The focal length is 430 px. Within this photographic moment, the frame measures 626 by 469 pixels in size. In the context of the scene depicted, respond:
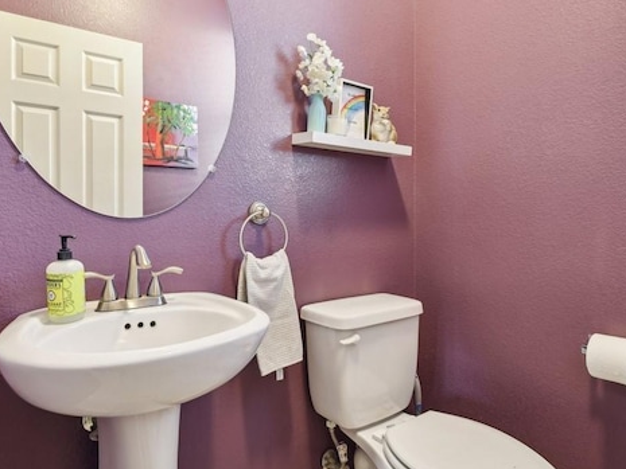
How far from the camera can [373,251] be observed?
63.5 inches

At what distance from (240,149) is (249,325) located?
615 mm

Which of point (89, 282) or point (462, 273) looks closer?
point (89, 282)

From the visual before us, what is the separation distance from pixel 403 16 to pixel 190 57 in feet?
3.06

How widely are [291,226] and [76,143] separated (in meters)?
0.65

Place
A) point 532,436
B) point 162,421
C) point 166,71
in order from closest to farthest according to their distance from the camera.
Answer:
point 162,421 < point 166,71 < point 532,436

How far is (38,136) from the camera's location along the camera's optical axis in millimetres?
980

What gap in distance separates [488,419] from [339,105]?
120cm

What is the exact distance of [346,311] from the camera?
1349mm

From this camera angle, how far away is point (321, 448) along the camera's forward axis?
149 centimetres

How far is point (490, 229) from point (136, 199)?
1144 millimetres

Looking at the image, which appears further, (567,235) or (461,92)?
(461,92)

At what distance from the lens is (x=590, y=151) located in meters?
1.24

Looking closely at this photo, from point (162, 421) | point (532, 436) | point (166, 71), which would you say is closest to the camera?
point (162, 421)

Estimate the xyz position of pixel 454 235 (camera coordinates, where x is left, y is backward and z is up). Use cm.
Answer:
(-53, -160, 0)

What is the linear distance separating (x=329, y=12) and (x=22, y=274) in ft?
4.00

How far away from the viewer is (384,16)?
5.31 feet

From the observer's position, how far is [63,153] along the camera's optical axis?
1.01 metres

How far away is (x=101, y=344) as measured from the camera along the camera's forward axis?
95cm

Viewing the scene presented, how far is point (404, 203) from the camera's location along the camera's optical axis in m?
1.70

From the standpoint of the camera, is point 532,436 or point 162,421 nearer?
point 162,421

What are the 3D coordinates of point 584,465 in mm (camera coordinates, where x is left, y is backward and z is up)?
(-794, -1276, -675)

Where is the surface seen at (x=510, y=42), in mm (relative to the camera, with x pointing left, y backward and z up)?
(-664, -1420, 647)
